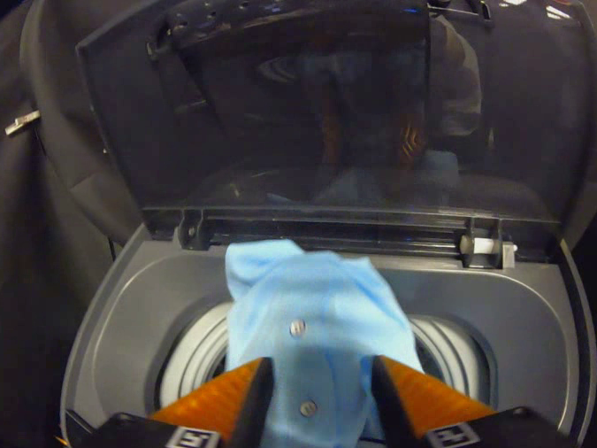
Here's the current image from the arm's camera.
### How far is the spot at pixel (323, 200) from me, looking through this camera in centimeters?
23.1 centimeters.

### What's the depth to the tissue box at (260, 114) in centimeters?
Not in frame.

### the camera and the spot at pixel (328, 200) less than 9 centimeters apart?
No.

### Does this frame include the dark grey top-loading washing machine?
Yes.

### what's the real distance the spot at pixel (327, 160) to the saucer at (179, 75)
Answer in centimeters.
Saucer not visible.

